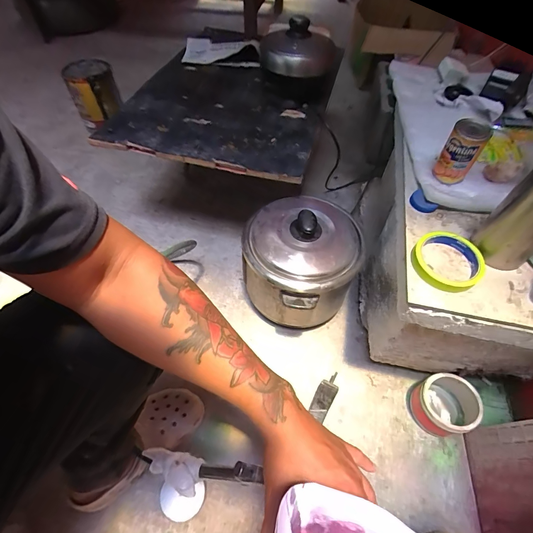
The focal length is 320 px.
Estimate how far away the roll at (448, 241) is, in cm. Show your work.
Endpoints: (411, 261), (484, 261)
True size ≈ 10.3 cm
Size in pixels = 484 - 411 = 73 px
Distance = focal length · true size / size in pixels = 320 · 10.3 / 73 = 45.2 cm
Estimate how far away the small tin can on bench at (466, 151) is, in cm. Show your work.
Endpoints: (478, 119), (444, 184)
True size ≈ 11.8 cm
Size in pixels = √((478 - 444)² + (184 - 119)²) = 73 px
Distance = focal length · true size / size in pixels = 320 · 11.8 / 73 = 51.7 cm
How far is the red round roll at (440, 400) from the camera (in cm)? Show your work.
Endpoints: (407, 405), (483, 406)
True size ≈ 14.9 cm
Size in pixels = √((483 - 407)² + (406 - 405)²) = 76 px
Distance = focal length · true size / size in pixels = 320 · 14.9 / 76 = 62.7 cm
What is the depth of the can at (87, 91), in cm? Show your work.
Endpoints: (72, 61), (101, 125)
True size ≈ 24.3 cm
Size in pixels = √((101 - 72)² + (125 - 61)²) = 70 px
Distance = focal length · true size / size in pixels = 320 · 24.3 / 70 = 111.1 cm
